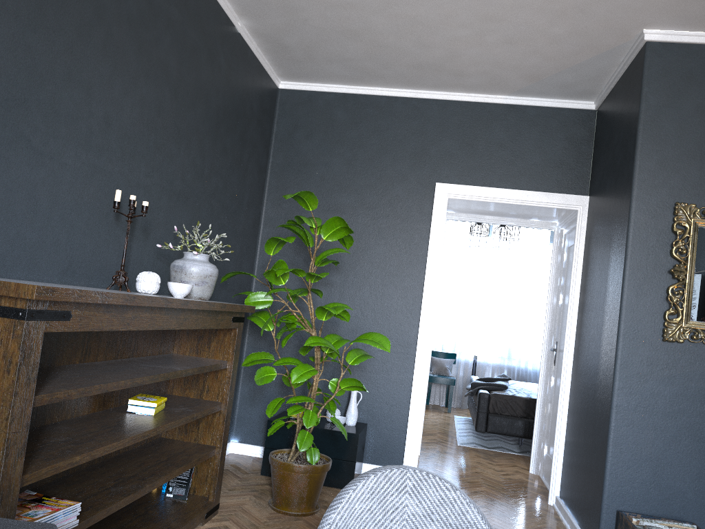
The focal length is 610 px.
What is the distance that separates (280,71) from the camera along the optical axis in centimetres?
478

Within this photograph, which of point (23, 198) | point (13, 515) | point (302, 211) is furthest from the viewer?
point (302, 211)

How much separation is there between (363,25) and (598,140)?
1.92m

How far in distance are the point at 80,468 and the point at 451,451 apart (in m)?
3.93

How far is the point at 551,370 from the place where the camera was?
5.32 m

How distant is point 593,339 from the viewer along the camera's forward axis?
155 inches

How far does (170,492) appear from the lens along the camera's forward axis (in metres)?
3.30

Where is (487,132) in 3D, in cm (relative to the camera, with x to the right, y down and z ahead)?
(104, -110, 472)

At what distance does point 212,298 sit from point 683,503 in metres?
3.03

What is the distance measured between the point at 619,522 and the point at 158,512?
2.40 metres

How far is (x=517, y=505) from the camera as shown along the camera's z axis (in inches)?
169

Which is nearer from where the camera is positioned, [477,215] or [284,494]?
[284,494]

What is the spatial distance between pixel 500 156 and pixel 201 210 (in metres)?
2.33

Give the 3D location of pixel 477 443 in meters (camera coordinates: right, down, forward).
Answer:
(1.32, 1.78, 6.43)

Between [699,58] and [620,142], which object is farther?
[620,142]

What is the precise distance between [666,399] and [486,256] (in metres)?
6.30

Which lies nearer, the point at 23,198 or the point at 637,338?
the point at 23,198

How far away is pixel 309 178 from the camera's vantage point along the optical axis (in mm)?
4905

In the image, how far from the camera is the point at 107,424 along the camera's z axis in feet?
8.34

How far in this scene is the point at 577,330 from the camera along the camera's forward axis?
4.43 m

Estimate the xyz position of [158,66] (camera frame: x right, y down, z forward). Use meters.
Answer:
(-0.97, -1.04, 3.05)

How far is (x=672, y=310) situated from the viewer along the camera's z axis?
10.9 feet

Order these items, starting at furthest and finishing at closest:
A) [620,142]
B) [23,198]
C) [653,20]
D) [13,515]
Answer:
[620,142] → [653,20] → [23,198] → [13,515]
